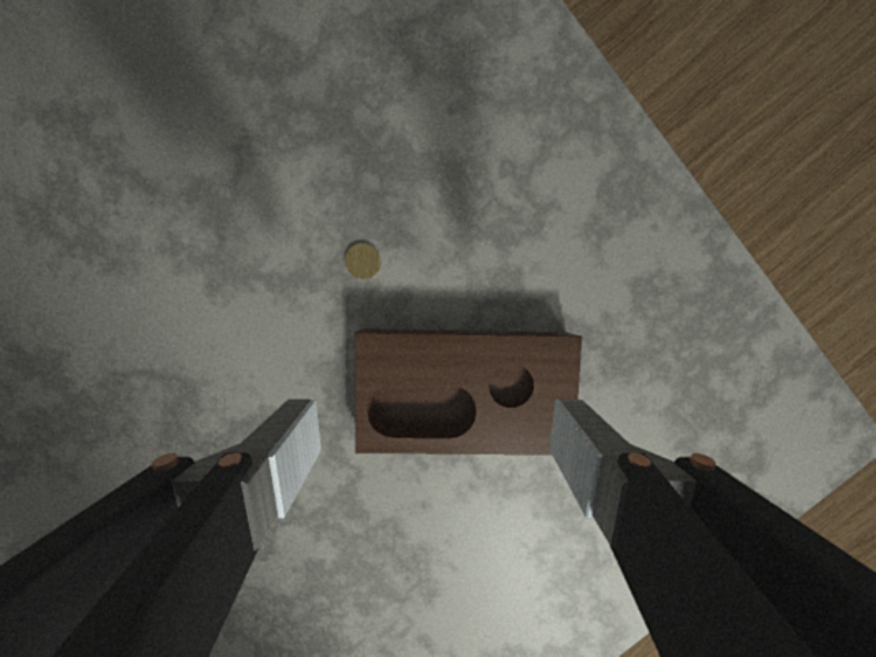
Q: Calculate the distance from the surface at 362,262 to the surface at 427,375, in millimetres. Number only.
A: 72
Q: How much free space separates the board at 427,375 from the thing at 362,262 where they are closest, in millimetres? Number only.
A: 28
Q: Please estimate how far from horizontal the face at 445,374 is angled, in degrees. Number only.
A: 0
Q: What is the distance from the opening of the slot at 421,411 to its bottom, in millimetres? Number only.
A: 14
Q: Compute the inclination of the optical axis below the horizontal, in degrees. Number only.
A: 84
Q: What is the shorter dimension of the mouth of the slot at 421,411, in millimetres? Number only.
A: 29
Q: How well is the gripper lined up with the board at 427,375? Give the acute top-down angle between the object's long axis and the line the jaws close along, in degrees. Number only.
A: 1
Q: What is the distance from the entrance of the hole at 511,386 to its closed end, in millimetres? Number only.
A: 8
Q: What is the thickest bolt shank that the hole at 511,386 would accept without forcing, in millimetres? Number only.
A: 24
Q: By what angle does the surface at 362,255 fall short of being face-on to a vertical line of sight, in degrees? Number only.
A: 0
